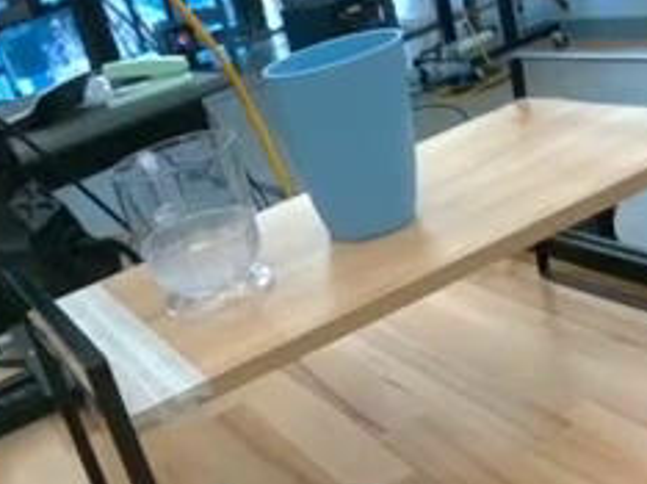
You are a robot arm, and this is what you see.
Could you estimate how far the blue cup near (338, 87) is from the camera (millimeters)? roughly 475 millimeters
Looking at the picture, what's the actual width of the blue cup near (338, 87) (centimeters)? roughly 7.0 centimeters
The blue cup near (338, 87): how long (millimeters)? roughly 115 millimeters
